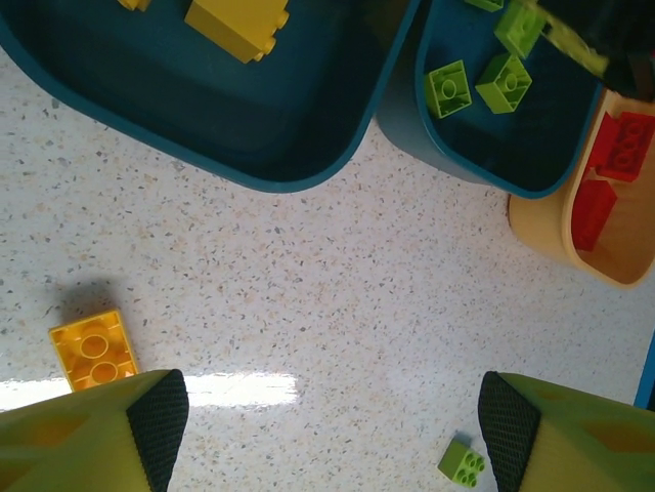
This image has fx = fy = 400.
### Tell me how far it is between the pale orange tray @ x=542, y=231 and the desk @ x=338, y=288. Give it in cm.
~18.1 centimeters

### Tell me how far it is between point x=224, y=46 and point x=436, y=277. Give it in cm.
~23.4 centimeters

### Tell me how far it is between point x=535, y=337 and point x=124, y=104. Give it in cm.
~42.5 centimeters

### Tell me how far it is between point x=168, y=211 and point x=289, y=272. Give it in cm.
~8.7 centimeters

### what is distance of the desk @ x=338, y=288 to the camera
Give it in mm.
~292 millimeters

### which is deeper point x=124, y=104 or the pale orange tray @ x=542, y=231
the pale orange tray @ x=542, y=231

